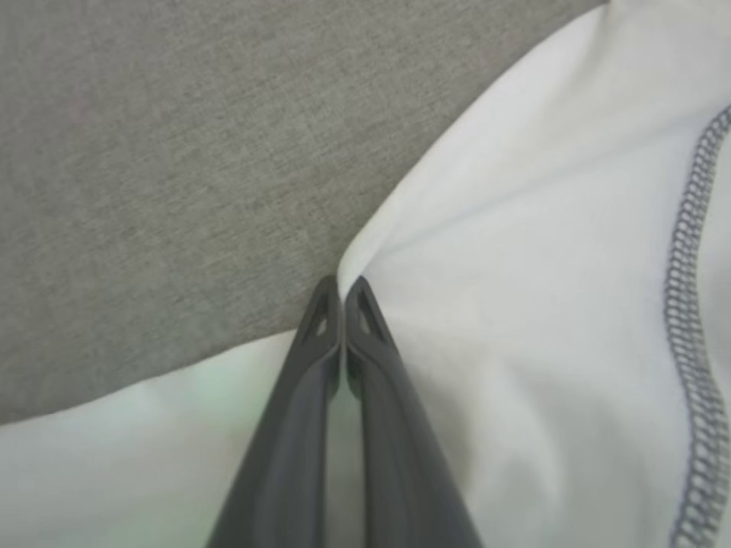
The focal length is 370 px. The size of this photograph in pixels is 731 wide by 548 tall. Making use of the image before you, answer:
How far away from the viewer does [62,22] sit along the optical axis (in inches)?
3.84

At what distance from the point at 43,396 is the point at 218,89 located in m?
0.09

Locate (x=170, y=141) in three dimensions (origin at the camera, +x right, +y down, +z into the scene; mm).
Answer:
(-53, -36, 95)

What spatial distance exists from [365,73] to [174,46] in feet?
0.18

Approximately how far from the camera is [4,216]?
0.302 feet

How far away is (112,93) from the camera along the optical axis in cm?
9.6

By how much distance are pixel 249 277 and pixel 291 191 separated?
0.03 metres

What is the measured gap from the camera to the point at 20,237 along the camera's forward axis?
0.301 ft

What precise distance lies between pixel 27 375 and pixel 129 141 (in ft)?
0.23

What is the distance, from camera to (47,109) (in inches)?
3.73

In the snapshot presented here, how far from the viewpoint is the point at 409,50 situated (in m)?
0.10

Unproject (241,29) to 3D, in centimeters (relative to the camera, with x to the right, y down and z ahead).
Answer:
(-3.4, -6.9, 9.8)

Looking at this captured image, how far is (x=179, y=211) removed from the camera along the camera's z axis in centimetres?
9.4

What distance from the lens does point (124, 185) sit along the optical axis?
0.09 metres

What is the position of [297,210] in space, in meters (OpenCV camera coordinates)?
(-0.018, -0.017, 0.096)

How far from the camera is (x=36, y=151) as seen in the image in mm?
94

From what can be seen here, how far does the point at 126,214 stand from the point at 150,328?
1.25 inches

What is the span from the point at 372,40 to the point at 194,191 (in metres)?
0.06
